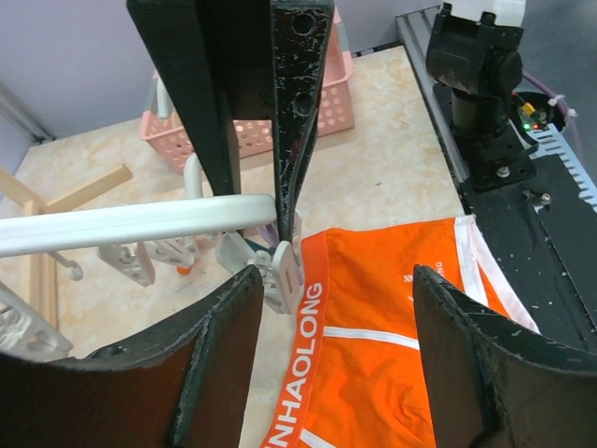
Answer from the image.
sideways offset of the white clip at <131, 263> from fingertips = 0.155 metres left
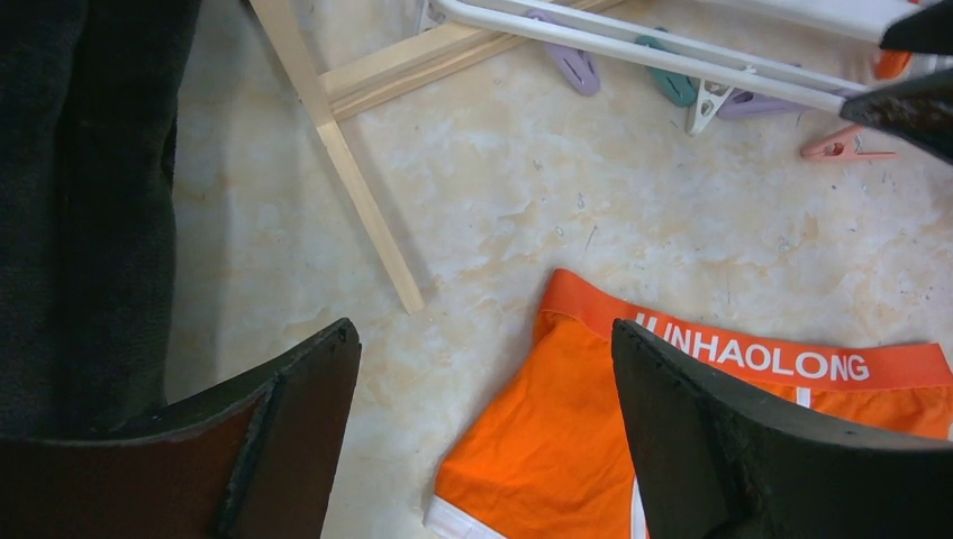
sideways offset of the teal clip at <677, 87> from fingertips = 0.132 metres right
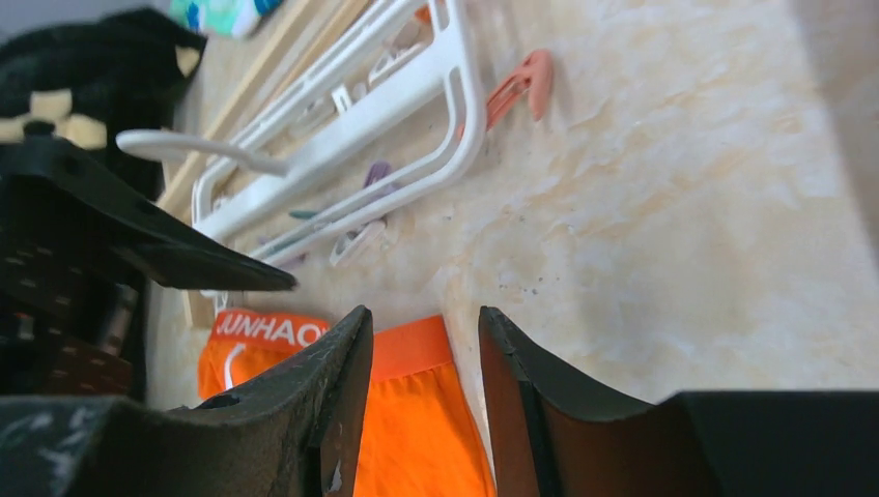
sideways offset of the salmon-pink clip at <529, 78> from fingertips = 0.054 metres right
